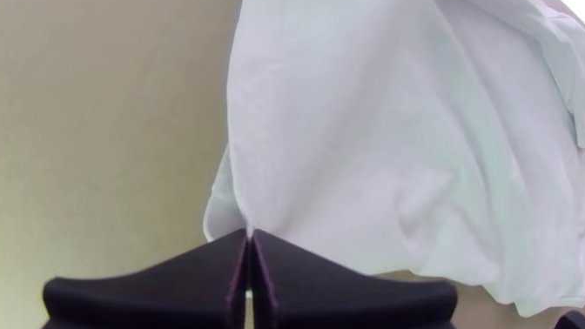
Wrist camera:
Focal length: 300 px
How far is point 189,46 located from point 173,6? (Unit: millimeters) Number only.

40

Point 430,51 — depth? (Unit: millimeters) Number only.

232

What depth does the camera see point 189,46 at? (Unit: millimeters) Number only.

193

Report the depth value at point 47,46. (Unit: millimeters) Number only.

168

